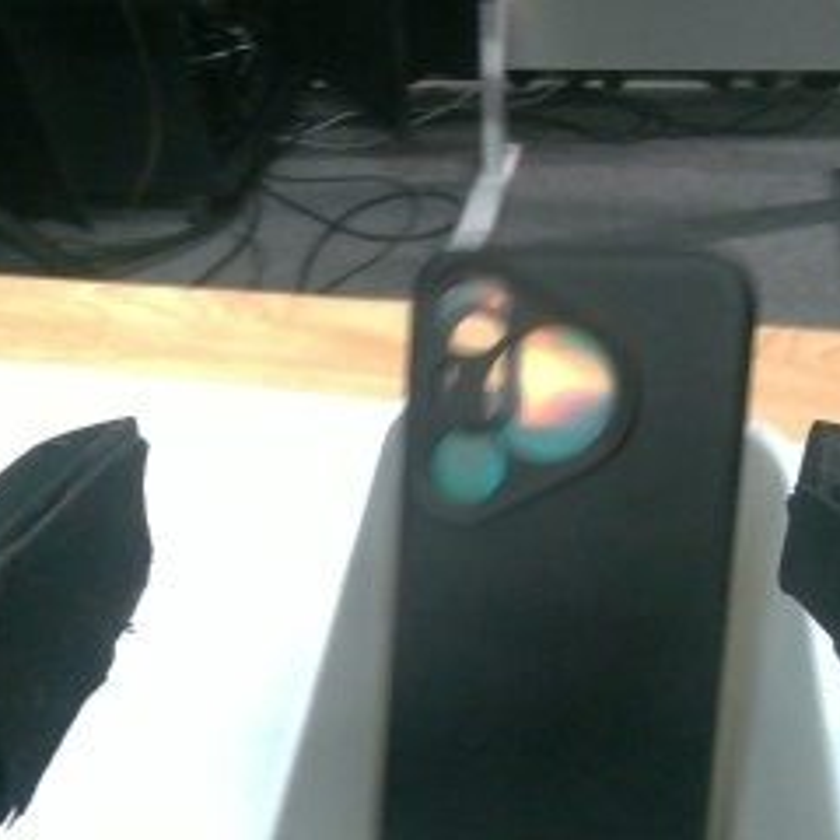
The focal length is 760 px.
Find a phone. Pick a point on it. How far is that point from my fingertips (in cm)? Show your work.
Where the fingertips would meet: pixel (446, 462), depth ≈ 11.2 cm
Phone: pixel (565, 561), depth ≈ 17.6 cm
Ahead = object depth − fingertip depth = 17.6 − 11.2 = 6.4 cm
Right of the fingertips ≈ 3.2 cm
Down from the fingertips ≈ 2.7 cm
Total distance = √(ahead² + right² + down²) = √(6.4² + 3.2² + 2.7²) = 7.6 cm
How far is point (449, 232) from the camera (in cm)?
156.2
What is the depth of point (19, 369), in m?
0.376
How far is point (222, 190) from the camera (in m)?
1.615
